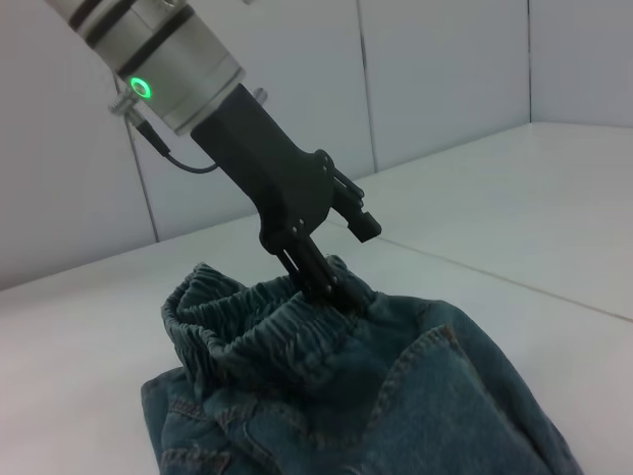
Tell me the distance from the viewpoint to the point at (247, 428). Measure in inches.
14.2 in

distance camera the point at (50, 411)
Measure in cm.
49.5 cm

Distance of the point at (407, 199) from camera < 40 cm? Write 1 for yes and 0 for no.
0

